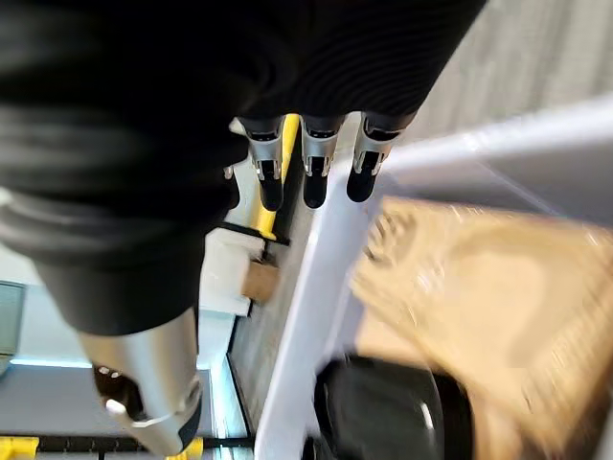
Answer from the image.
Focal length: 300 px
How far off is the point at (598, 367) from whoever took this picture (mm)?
About 163 mm from the camera.
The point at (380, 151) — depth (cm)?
Maybe 12.7 cm.
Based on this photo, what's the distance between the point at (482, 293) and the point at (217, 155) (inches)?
roughly 9.3 in
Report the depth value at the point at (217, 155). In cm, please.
Somewhere near 5.5 cm.
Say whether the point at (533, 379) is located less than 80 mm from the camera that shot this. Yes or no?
No.
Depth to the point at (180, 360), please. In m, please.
Maybe 0.072 m.
